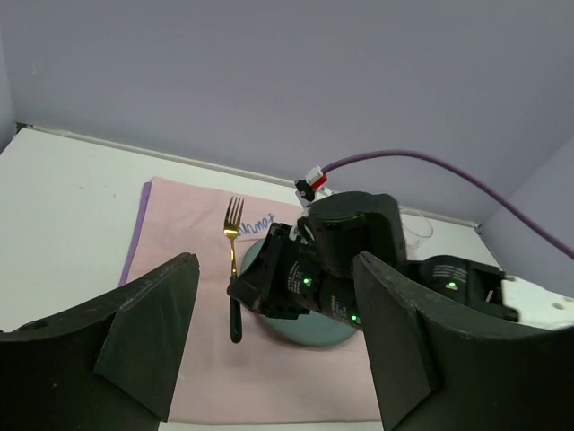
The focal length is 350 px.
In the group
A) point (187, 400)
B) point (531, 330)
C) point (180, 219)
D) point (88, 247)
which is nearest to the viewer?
point (531, 330)

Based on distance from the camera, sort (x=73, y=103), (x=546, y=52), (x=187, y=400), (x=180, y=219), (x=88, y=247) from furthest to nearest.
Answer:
(x=546, y=52), (x=73, y=103), (x=180, y=219), (x=88, y=247), (x=187, y=400)

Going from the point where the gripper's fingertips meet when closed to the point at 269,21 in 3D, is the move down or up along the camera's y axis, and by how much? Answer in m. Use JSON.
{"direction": "up", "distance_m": 0.354}

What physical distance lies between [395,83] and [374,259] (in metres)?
0.660

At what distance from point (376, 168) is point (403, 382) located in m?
0.788

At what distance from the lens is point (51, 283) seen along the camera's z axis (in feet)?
1.449

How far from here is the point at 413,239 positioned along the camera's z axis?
0.829m

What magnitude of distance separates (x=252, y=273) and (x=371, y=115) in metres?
0.492

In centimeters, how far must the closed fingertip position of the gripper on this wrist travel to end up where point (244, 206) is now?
55.1

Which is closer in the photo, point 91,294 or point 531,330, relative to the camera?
point 531,330

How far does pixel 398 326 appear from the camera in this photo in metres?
0.094

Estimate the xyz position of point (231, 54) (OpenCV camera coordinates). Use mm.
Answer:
(-103, -297, 623)

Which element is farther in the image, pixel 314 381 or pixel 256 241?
pixel 256 241

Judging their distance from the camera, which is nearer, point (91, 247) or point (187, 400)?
point (187, 400)

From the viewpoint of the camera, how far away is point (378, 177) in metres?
0.861

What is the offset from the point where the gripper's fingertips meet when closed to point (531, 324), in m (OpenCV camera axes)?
(0.170, 0.054, 0.087)

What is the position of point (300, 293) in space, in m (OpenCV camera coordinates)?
(0.011, 0.070, 0.338)

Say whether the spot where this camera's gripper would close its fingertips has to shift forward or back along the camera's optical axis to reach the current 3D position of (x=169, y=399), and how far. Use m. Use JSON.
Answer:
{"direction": "back", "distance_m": 0.032}

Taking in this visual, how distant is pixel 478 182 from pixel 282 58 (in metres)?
0.593

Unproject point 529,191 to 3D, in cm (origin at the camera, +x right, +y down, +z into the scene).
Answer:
(63.8, -7.7, 92.3)

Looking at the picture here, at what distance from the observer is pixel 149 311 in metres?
0.100

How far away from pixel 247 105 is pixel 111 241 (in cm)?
36.0

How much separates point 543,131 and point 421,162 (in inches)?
11.48

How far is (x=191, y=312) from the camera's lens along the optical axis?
0.142 m

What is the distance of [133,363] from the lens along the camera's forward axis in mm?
90

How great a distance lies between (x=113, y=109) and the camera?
2.179 feet

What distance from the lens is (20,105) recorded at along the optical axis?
25.11 inches
